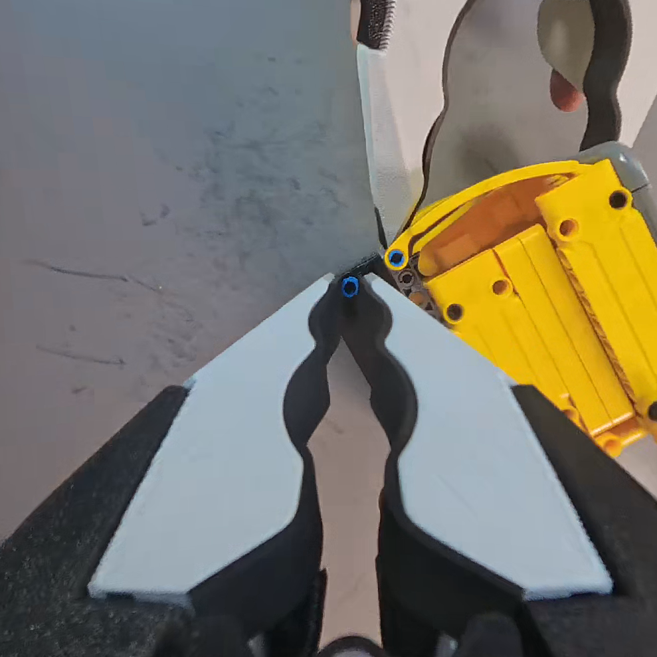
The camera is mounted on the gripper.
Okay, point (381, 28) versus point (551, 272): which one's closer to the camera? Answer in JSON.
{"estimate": "point (381, 28)"}
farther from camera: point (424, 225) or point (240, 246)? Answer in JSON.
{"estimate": "point (240, 246)"}
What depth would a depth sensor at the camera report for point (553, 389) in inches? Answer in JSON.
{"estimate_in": 6.6}
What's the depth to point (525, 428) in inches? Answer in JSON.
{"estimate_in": 3.3}
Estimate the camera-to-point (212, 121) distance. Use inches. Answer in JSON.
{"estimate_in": 9.2}
